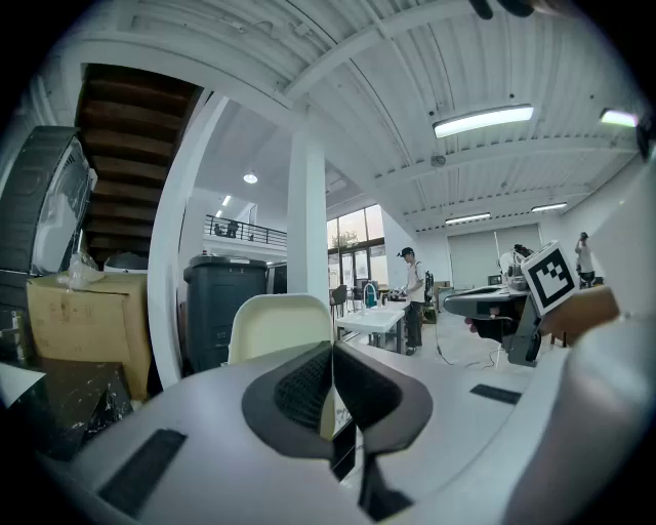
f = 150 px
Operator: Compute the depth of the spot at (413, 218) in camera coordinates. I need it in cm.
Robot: 385.4 centimeters
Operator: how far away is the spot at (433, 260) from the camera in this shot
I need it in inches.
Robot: 186.5 inches
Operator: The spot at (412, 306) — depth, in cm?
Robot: 239.2 centimeters
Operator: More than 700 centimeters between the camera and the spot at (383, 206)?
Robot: no
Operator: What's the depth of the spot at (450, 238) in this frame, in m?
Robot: 4.552 meters
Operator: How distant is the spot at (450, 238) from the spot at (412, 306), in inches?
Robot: 152.2 inches
